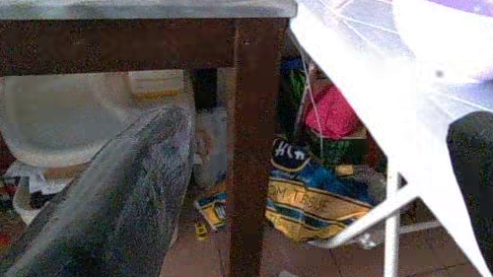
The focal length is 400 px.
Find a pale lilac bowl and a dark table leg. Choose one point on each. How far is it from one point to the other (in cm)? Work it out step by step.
Pale lilac bowl: at (474, 29), depth ≈ 27.1 cm
Dark table leg: at (253, 83), depth ≈ 52.1 cm
Difference across the image ≈ 17.3 cm
Depth difference = 52.1 − 27.1 = 25.0 cm
Total distance = √(difference across the image² + depth difference²) = √(17.3² + 25.0²) = 30.4 cm
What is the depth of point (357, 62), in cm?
34.3
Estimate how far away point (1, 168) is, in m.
0.912
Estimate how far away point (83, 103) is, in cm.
91.5
